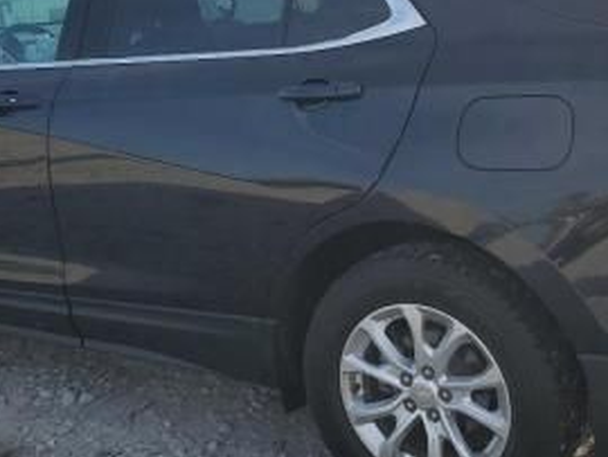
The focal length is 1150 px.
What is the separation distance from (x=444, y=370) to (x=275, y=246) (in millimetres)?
587

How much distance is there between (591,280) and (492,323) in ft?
0.92

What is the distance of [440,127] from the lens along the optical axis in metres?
2.93

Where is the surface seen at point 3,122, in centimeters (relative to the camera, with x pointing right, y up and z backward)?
(-99, 35, -380)

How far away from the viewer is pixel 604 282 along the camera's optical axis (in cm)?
279

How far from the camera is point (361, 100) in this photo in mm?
3056

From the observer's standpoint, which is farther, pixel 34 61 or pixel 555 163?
pixel 34 61

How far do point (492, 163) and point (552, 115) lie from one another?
0.19m

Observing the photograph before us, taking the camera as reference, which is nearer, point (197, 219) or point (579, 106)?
point (579, 106)

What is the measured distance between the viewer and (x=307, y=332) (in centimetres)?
335

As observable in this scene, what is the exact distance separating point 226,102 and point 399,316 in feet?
2.59

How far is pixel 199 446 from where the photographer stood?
3.82m

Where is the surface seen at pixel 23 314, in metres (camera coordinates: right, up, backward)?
(-0.96, -0.29, -3.96)

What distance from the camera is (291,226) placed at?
3.19m

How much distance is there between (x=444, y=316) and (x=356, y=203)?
38cm

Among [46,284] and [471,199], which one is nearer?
[471,199]

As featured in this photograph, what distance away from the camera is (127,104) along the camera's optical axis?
3502 mm

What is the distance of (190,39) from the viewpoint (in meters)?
3.46

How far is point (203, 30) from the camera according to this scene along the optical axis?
11.3ft

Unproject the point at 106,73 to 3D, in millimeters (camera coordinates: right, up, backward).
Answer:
(-615, 485, -3587)

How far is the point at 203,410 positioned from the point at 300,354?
76 centimetres
